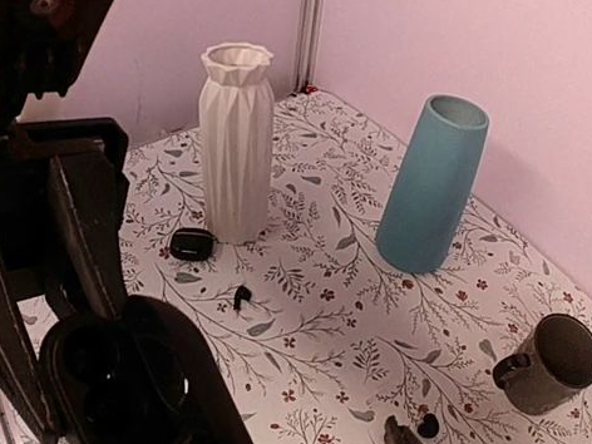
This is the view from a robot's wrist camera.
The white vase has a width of 7 cm.
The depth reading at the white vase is 40 cm.
